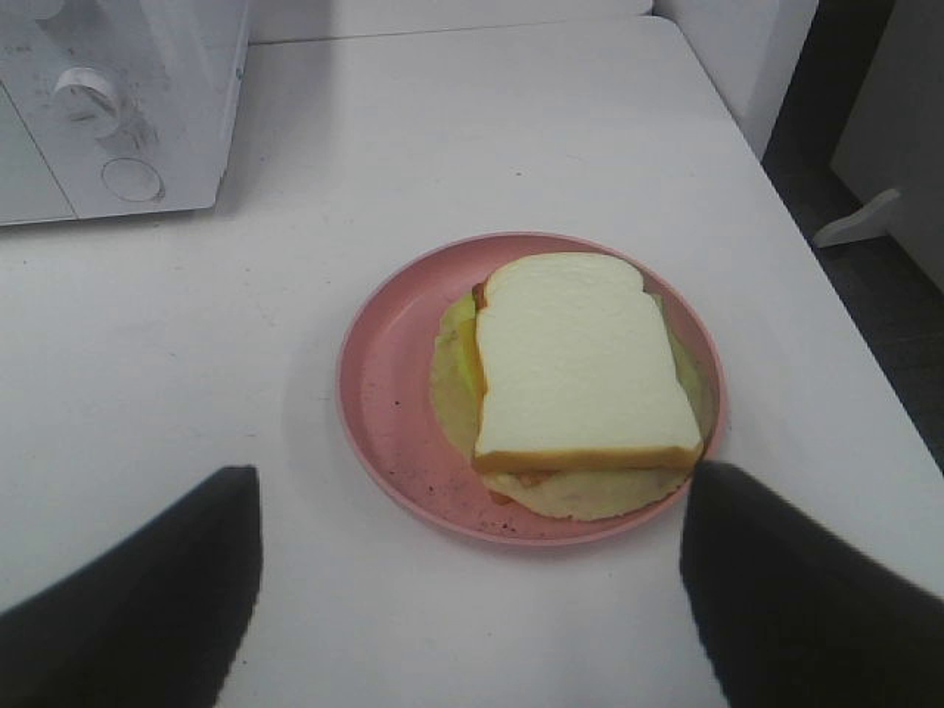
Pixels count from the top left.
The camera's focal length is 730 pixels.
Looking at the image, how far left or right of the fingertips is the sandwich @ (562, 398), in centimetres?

It's 5.0 cm right.

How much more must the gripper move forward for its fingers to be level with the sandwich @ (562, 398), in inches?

About 8.9 in.

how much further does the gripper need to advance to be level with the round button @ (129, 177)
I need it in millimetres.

It's 389 mm.

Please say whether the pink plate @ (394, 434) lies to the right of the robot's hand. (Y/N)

N

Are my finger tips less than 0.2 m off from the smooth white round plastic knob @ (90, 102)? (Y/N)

N

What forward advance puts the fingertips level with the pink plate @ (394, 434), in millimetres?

Approximately 256 mm.

